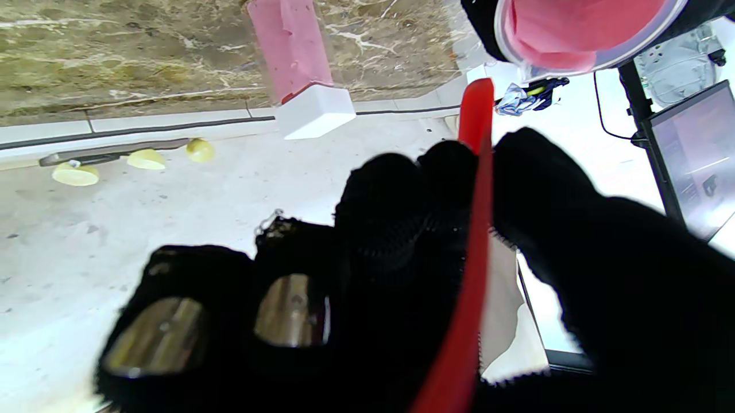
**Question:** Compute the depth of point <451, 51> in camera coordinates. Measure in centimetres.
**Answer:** 61.3 cm

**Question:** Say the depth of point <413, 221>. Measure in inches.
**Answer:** 3.0 in

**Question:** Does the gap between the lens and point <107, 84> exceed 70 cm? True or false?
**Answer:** False

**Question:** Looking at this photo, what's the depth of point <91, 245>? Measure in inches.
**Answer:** 15.1 in

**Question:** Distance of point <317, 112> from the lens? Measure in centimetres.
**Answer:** 27.9 cm

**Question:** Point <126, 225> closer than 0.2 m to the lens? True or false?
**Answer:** False

